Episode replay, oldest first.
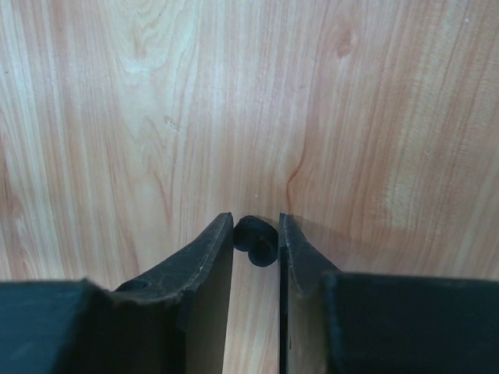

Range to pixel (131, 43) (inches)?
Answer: It's roughly 6.0 inches from the lens.
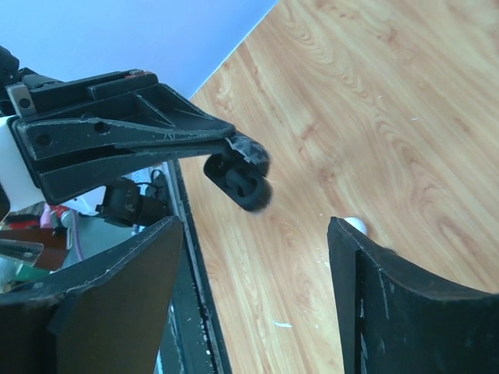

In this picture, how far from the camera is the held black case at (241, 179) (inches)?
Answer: Roughly 8.3 inches from the viewpoint.
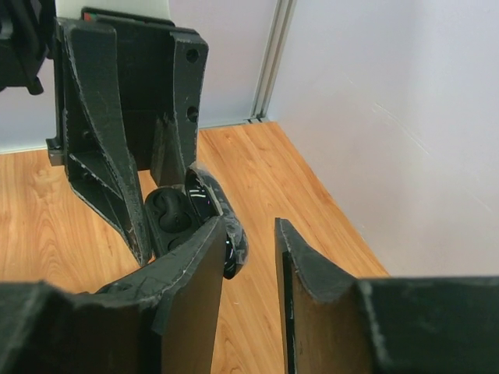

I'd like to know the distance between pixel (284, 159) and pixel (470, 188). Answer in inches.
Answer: I get 16.3 inches.
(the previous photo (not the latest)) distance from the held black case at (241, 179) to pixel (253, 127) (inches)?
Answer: Roughly 16.8 inches in a straight line.
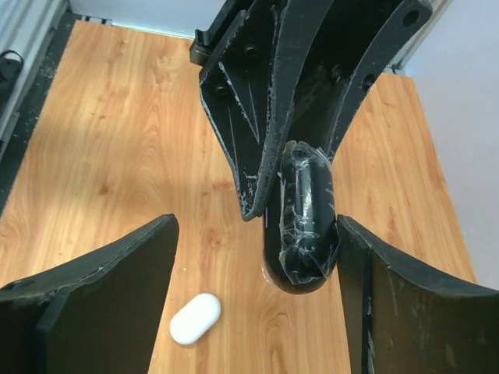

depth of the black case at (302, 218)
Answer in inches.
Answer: Close to 5.3 inches.
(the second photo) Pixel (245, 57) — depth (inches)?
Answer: Depth: 27.7 inches.
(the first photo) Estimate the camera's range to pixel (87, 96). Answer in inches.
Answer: Close to 6.7 inches.
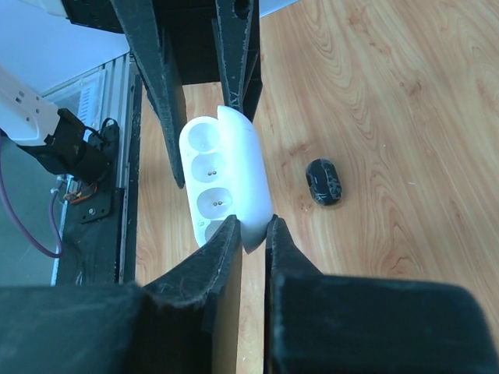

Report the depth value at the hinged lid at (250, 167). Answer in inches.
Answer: It's 5.6 inches away.
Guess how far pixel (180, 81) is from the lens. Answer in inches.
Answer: It's roughly 7.8 inches from the lens.
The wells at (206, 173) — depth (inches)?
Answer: Roughly 6.1 inches.
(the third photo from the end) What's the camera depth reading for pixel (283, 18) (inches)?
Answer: That's 29.3 inches.
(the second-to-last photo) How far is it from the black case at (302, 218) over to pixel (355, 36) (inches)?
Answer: Around 3.7 inches.
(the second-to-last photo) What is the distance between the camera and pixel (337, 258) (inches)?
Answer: It's about 5.2 inches away.
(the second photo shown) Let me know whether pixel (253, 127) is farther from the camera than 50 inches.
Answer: no
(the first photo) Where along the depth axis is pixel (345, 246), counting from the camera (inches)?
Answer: 5.7 inches or so.
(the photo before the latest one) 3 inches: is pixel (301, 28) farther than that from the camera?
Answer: yes
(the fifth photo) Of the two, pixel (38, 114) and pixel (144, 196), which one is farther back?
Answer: Pixel (144, 196) is the farther one.
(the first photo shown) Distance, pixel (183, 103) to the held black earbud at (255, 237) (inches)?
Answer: It comes to 2.7 inches.
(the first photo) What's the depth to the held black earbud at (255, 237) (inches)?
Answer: About 5.9 inches.
